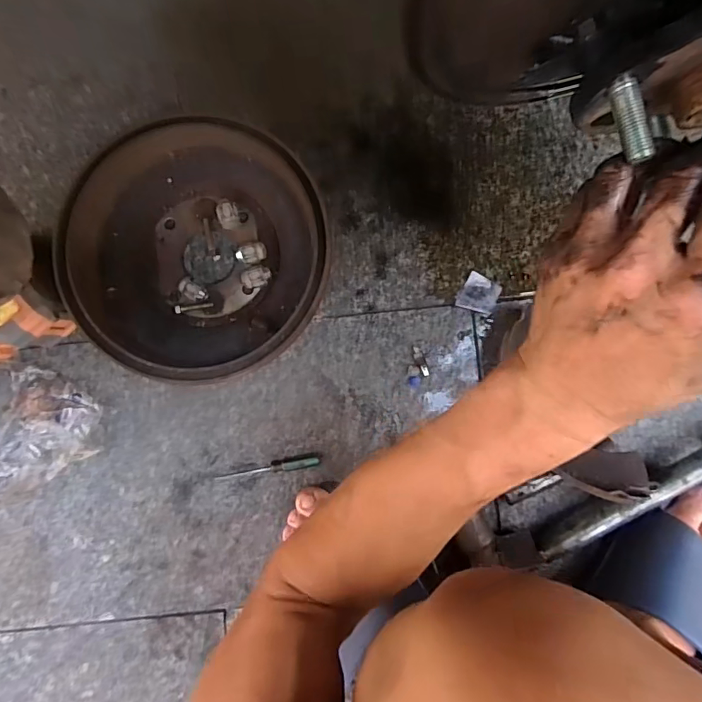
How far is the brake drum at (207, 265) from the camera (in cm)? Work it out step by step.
Opposite edges: (53, 248), (328, 248)
Actual span ≈ 29.1 cm
Span in pixels = 328 − 53 = 275 px
Focal length ≈ 480 px
Distance from the camera = focal length × actual span / span in pixels = 480 × 29.1 / 275 = 50.8 cm
